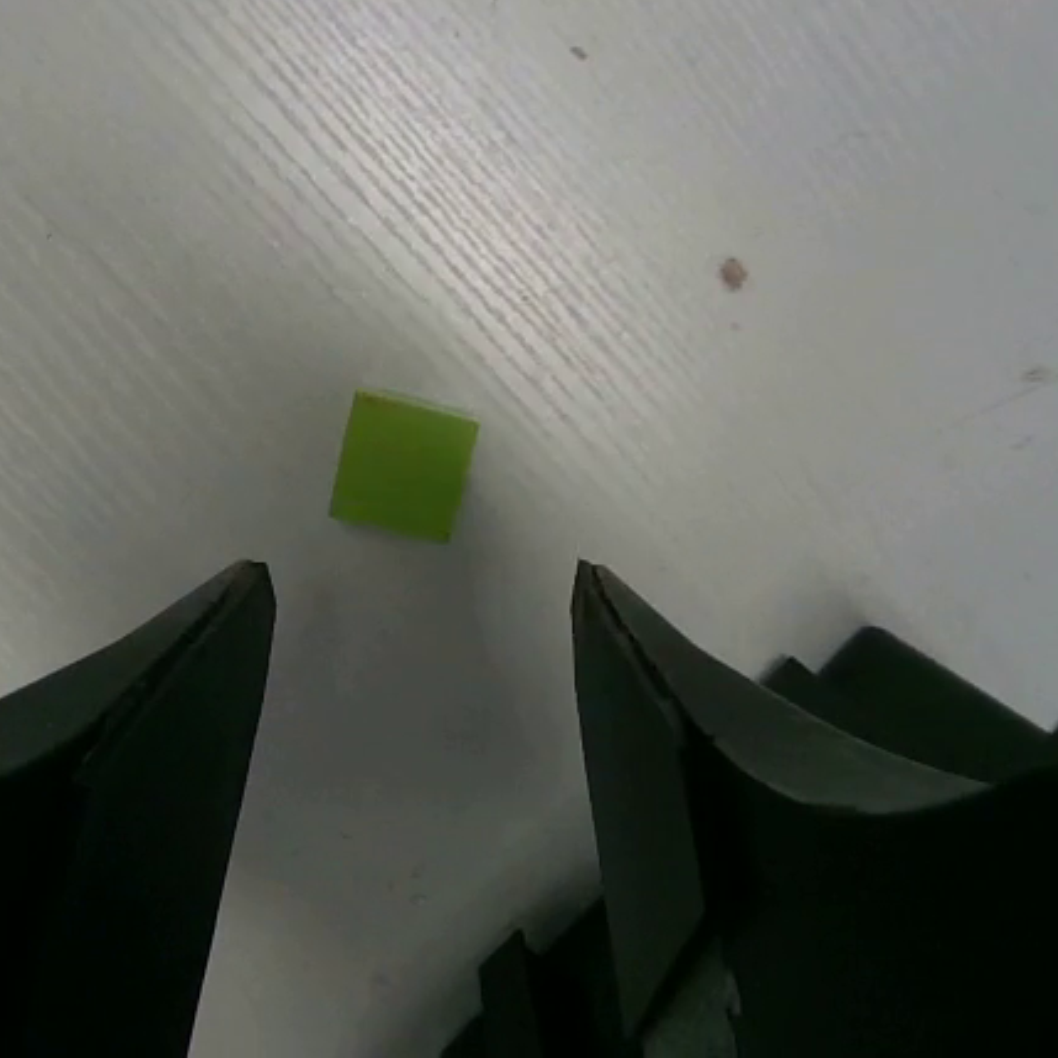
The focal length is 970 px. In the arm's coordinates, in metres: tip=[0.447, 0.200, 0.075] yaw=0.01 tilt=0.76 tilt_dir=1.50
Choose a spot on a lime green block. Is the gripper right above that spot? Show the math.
Lime green block: at (408, 447)
Spot straight below the gripper: (414, 545)
Error right in the picture ≈ -0.002 m
Error up in the picture ≈ 0.019 m
Picture right, in the arm's axes = (cos(yaw), sin(yaw)) = (cos(0.01), sin(0.01)) = (1.000, 0.010)
Picture up, in the arm's axes = (-sin(yaw), cos(yaw)) = (-0.010, 1.000)
Move = error right * picture right + error up * picture up = -0.002 * (1.000, 0.010) + 0.019 * (-0.010, 1.000) = (-0.002, 0.019) m
Goal = tip + move = (0.447, 0.200) + (-0.002, 0.019) = (0.445, 0.219) m
Distance to move = sqrt((-0.002)^2 + 0.019^2) = 0.019 m
Lined up (within 0.02 m)? 0.019 < 0.02, so yes
